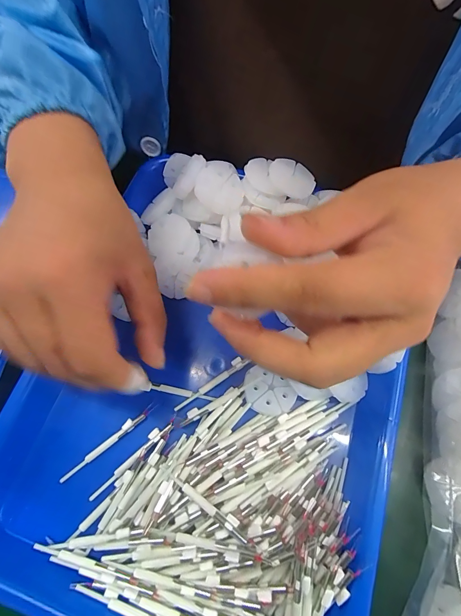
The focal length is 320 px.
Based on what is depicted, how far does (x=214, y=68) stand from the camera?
0.231 metres

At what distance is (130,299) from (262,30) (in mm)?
186

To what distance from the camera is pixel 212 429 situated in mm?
223

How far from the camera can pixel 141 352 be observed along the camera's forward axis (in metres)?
0.195

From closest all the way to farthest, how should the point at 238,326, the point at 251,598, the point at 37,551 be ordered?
the point at 238,326, the point at 251,598, the point at 37,551

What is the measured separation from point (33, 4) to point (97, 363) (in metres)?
0.243

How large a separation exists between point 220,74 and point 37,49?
0.116m

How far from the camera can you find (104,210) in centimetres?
19.1

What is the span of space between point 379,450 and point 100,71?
31.0 cm

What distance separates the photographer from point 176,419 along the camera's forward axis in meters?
0.230

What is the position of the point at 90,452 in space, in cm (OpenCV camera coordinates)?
(-9.7, 10.0, 22.4)

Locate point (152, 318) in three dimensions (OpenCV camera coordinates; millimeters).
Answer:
(-48, 7, 199)

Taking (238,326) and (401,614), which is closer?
(238,326)

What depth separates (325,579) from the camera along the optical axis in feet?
0.580

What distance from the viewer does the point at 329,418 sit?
0.224 m

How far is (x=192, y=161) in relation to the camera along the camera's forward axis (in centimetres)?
26.4

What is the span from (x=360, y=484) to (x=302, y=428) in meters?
0.046

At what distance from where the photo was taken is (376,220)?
5.49 inches

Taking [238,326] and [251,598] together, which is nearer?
[238,326]

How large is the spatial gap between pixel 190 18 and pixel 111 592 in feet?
1.143

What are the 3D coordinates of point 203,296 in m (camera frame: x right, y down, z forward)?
(-0.011, -0.005, 0.134)

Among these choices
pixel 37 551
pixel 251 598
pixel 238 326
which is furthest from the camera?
pixel 37 551

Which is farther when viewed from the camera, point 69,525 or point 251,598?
point 69,525
